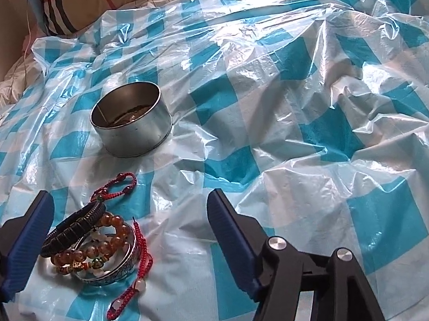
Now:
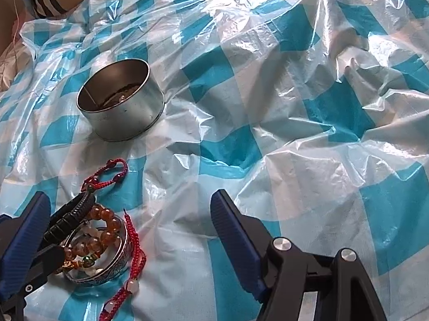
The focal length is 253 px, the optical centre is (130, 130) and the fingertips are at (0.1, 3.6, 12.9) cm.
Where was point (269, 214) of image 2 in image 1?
[265, 221]
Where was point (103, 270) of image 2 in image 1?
[111, 271]
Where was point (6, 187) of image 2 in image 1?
[14, 194]
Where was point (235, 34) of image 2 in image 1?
[240, 64]
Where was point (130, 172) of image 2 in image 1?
[138, 185]
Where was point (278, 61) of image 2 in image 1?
[278, 89]
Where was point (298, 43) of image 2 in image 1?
[297, 73]
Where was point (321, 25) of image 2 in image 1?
[319, 57]
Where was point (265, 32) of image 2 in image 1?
[267, 62]
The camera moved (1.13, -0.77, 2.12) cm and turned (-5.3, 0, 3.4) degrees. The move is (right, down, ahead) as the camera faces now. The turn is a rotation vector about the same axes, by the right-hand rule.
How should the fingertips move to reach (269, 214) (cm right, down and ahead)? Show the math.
Same point in image 1: (265, 221)
Lens distortion: large, but it mostly cancels out here
Without the rotation = (265, 221) rotated by (5.3, 0, -3.4) degrees = (266, 188)
Disparity in y = 188 - 214 = -26 px
Pixels from centre = 188 - 130 = 58 px
Depth = (focal length * move down - pixels from centre * move ahead) / disparity = (253 * (-0.77) - 58 * 2.12) / (-26) = (-194.81 - 122.96) / (-26) = -317.77 / (-26) = 12.2 cm
Right of the camera ≈ 7.9 cm
Down from the camera ≈ 4.7 cm
Offset = (right, down, depth) - fingertips = (7.9, 4.7, 12.2) - (0.1, 3.6, 12.9) = (7.8, 1.1, -0.7) cm
Between the fingers? no
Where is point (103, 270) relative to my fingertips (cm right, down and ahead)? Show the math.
Same point in image 1: (111, 271)
Lens distortion: large, but it mostly cancels out here
Without the rotation = (111, 271) rotated by (5.3, 0, -3.4) degrees = (119, 243)
Disparity in y = 243 - 270 = -27 px
Pixels from centre = 243 - 130 = 113 px
Depth = (focal length * move down - pixels from centre * move ahead) / disparity = (253 * (-0.77) - 113 * 2.12) / (-27) = (-194.81 - 239.56) / (-27) = -434.37 / (-27) = 16.1 cm
Right of the camera ≈ -2.0 cm
Down from the camera ≈ 10.1 cm
Offset = (right, down, depth) - fingertips = (-2.0, 10.1, 16.1) - (0.1, 3.6, 12.9) = (-2.1, 6.5, 3.2) cm
Between the fingers? no
